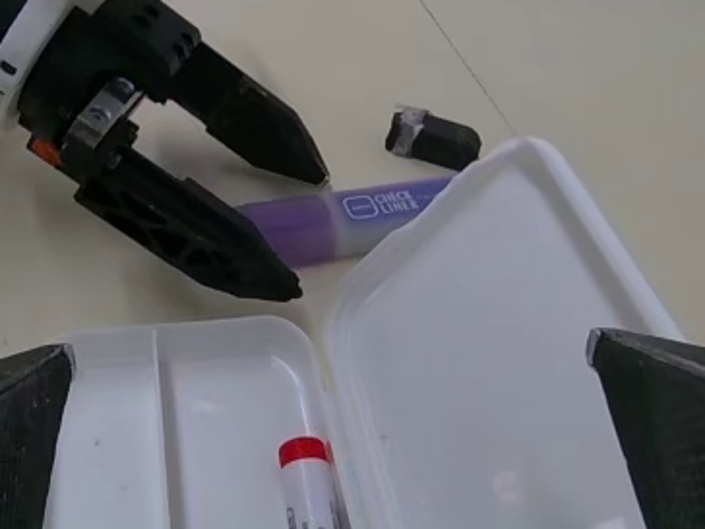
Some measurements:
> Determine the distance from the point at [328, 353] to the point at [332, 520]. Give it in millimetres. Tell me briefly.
approx 53 mm
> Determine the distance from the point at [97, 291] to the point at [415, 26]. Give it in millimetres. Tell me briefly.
approx 244 mm
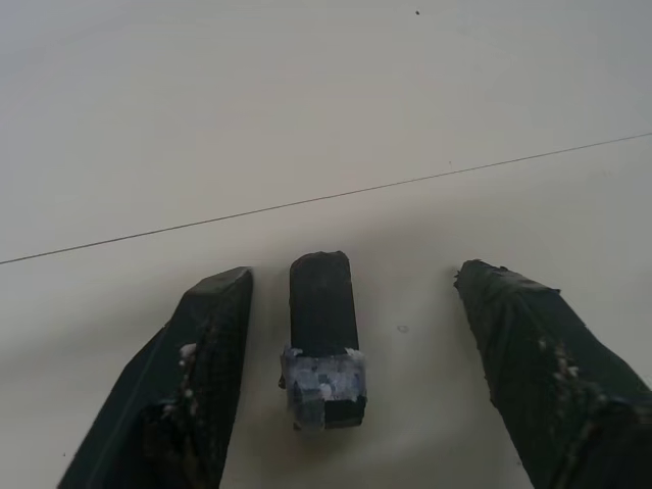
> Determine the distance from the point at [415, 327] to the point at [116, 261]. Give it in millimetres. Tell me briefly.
approx 86 mm
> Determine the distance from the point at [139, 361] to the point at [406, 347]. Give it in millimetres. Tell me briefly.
approx 66 mm
